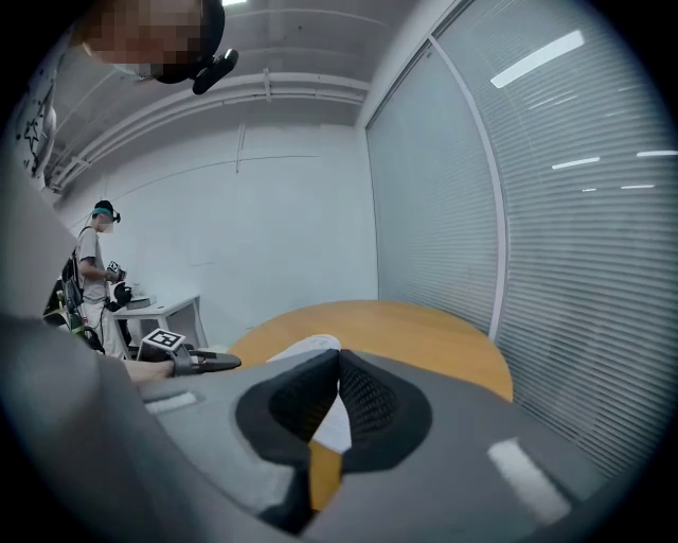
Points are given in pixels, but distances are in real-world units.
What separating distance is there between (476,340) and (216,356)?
74.8 centimetres

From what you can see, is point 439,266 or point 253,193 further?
point 253,193

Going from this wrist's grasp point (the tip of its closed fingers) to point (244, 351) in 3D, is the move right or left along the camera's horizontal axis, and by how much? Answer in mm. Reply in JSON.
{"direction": "left", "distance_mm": 349}

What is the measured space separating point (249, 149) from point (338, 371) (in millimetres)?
2256

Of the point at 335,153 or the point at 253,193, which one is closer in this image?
the point at 253,193

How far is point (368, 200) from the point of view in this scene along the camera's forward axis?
158.7 centimetres

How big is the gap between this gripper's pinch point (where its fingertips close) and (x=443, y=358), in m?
0.47

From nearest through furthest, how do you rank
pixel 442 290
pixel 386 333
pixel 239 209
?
pixel 386 333 < pixel 442 290 < pixel 239 209

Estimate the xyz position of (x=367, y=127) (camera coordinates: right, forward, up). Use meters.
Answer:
(0.297, 1.426, 1.598)

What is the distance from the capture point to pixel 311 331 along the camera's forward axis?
0.66 metres

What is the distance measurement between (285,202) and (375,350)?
1.64m

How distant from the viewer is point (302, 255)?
5.409 feet

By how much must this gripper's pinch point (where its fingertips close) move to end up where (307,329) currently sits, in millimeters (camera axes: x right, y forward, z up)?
(-138, 571, -208)

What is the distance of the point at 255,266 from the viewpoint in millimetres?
1555

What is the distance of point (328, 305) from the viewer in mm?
976

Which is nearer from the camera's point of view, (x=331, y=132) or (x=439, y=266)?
(x=439, y=266)

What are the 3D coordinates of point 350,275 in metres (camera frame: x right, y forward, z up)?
(0.106, 1.751, -0.052)

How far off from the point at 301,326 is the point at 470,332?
0.72m

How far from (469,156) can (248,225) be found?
1.86 metres

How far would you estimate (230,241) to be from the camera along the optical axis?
1.48 metres

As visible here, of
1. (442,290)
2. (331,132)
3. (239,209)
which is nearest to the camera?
(442,290)

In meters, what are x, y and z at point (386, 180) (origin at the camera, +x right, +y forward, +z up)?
(0.401, 1.270, 0.789)

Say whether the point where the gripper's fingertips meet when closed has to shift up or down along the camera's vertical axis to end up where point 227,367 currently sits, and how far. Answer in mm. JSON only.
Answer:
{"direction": "down", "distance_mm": 127}

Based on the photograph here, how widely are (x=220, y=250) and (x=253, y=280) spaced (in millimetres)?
483

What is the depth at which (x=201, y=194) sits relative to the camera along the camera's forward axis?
4.396ft

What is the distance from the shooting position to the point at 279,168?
1.55 meters

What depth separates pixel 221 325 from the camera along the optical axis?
4.918 ft
